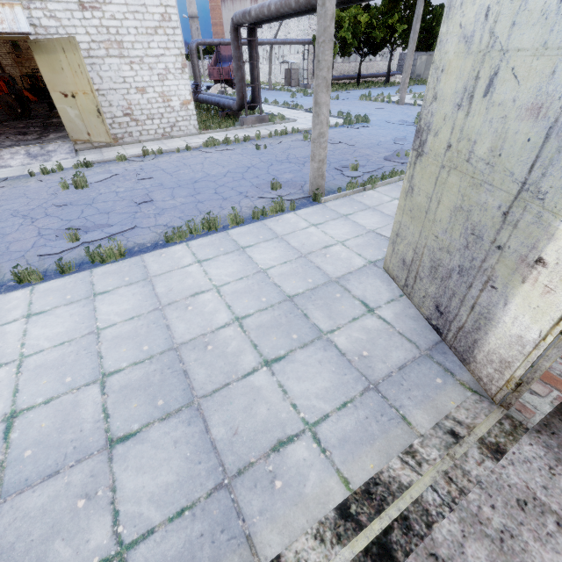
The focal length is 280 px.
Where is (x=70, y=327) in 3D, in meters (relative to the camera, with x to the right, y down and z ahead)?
(-3.41, 0.76, 4.55)

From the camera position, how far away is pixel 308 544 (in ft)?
7.95

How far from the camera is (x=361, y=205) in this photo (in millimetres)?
8039

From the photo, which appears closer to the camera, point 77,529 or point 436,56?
point 77,529

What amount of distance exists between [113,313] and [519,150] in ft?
19.0

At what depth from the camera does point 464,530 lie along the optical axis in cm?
242

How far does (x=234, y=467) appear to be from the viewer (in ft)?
9.61

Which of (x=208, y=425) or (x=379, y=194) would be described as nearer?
(x=208, y=425)

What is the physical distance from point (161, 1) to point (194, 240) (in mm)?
14194

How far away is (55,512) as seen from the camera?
8.77ft

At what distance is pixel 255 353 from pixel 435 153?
363cm

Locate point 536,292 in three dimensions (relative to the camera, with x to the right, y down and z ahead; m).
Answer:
(2.39, 0.11, 2.63)

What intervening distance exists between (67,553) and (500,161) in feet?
17.7

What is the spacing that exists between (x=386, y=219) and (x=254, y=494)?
6600 mm

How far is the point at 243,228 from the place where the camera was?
23.3 ft

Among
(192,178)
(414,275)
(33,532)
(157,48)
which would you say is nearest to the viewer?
(33,532)

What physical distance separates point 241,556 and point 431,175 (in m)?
4.65

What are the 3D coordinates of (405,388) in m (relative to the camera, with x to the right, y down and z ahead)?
(1.58, 1.37, 3.57)

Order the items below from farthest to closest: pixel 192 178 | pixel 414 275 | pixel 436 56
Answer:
pixel 192 178 > pixel 414 275 > pixel 436 56

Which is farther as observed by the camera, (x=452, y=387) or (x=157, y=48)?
(x=157, y=48)

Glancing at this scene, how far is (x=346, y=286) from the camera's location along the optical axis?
519 cm

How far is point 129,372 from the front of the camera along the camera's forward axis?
3863 millimetres

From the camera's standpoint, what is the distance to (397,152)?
1176 centimetres
